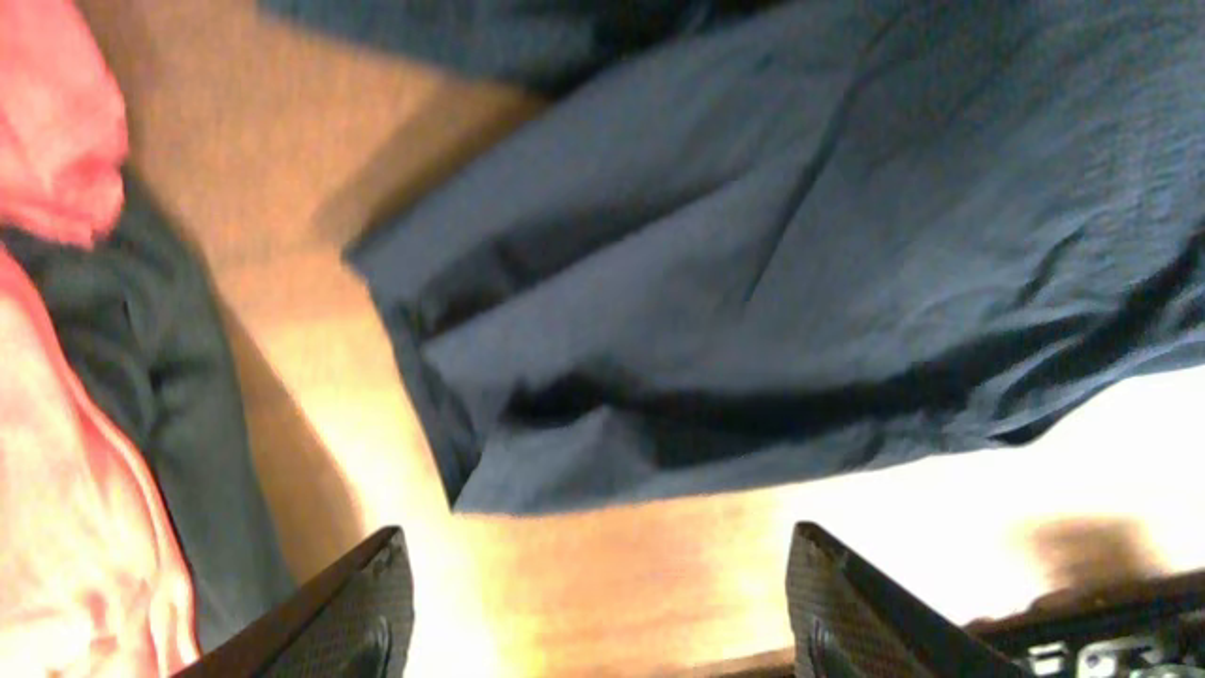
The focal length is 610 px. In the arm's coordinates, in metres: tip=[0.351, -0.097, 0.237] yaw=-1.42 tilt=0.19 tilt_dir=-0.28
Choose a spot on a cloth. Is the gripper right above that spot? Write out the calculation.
Cloth: at (825, 251)
Going straight down, the gripper lands at: (566, 275)
Error right in the picture ~ 0.144 m
Error up in the picture ~ 0.014 m
Picture right, in the arm's axes = (cos(yaw), sin(yaw)) = (cos(-1.42), sin(-1.42)) = (0.150, -0.989)
Picture up, in the arm's axes = (-sin(yaw), cos(yaw)) = (0.989, 0.150)
Move = error right * picture right + error up * picture up = 0.144 * (0.150, -0.989) + 0.014 * (0.989, 0.150) = (0.035, -0.140) m
New position = tip + move = (0.351, -0.097) + (0.035, -0.140) = (0.386, -0.237) m
Distance to move = sqrt(0.035**2 + (-0.140)**2) = 0.144 m
Lined up (within 0.02 m)? 0.144 >= 0.02, so no
